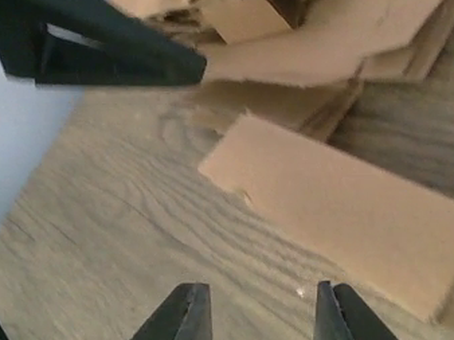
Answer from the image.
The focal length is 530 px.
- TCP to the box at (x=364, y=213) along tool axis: 0.139m.
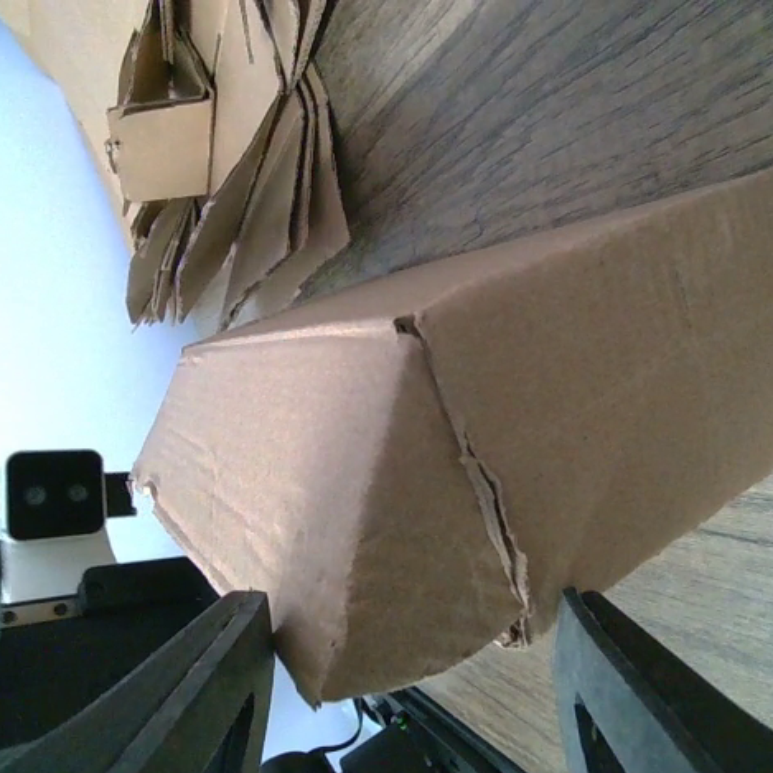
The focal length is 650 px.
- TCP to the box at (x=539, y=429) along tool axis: 0.008m.
